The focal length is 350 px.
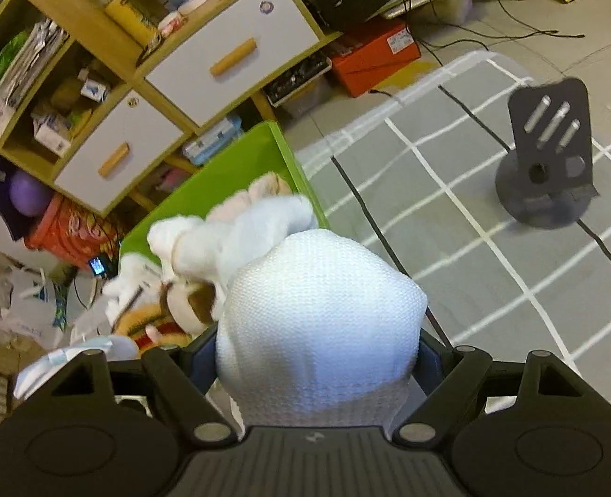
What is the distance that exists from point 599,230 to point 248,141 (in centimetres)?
34.4

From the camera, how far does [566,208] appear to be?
217 millimetres

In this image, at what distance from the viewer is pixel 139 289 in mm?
353

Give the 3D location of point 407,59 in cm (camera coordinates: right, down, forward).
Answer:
(26.8, -50.2, 80.4)

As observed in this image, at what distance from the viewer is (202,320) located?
10.96 inches

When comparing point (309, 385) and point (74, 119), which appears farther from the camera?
point (74, 119)

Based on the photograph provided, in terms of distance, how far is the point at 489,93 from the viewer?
0.29m

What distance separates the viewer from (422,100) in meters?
0.33

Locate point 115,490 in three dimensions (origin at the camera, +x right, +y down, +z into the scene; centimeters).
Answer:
(-2.8, 3.6, 3.7)

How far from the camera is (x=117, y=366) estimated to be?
0.08 metres

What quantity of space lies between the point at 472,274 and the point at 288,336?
0.20m

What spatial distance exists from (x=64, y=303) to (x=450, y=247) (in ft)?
5.20

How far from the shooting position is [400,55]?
791 millimetres

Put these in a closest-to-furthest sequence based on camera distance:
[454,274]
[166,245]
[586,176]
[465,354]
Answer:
[465,354] → [586,176] → [454,274] → [166,245]

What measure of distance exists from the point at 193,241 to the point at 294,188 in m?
0.16

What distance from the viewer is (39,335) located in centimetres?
115.3

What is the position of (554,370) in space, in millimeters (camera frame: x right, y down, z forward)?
(62, 31, 68)

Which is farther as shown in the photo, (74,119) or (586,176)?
(74,119)

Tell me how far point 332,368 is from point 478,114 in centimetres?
30.2

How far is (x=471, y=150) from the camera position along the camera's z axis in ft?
0.93

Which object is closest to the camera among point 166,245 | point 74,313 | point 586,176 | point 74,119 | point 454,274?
point 586,176

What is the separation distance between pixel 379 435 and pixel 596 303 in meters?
0.23

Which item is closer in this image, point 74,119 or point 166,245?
point 166,245
